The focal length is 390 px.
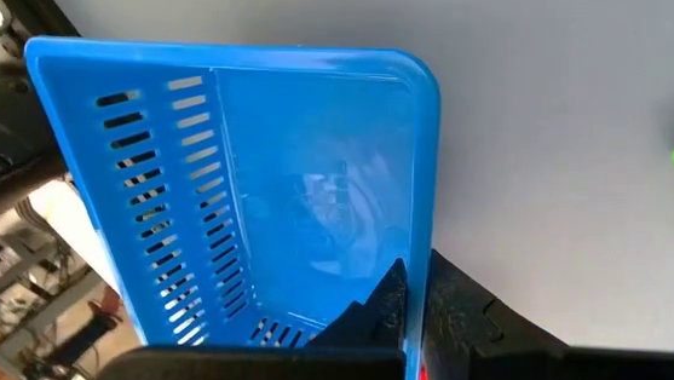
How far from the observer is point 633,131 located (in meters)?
0.12

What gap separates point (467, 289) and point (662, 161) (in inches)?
3.85

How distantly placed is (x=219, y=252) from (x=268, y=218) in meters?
0.03

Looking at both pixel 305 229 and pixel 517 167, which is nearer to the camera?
pixel 517 167

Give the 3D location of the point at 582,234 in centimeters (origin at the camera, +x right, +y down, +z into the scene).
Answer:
(9.8, 1.8, 15.0)

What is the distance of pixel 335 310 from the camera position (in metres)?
0.20

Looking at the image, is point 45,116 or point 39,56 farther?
point 45,116

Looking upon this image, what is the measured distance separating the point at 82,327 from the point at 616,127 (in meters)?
1.52

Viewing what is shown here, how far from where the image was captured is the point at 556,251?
159mm

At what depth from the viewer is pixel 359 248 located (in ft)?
0.57

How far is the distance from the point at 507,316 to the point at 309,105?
10.9 cm

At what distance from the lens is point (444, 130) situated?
0.15 meters

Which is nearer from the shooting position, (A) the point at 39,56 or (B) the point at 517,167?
(A) the point at 39,56

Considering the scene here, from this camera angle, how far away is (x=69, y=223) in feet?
1.05

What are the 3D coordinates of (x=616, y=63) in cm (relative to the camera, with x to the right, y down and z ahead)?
(8.4, -3.8, 11.3)

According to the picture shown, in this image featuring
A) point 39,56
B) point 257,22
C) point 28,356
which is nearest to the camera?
point 39,56

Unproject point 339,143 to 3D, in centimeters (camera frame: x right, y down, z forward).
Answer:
(0.1, -1.8, 15.4)

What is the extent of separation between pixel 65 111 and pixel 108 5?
0.09m

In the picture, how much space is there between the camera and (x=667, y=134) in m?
0.12

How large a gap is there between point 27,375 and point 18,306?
2.654ft

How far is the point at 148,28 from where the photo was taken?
0.18 metres

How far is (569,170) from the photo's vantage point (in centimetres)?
13.8

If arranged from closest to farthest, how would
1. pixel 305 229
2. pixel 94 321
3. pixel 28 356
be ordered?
pixel 305 229, pixel 28 356, pixel 94 321
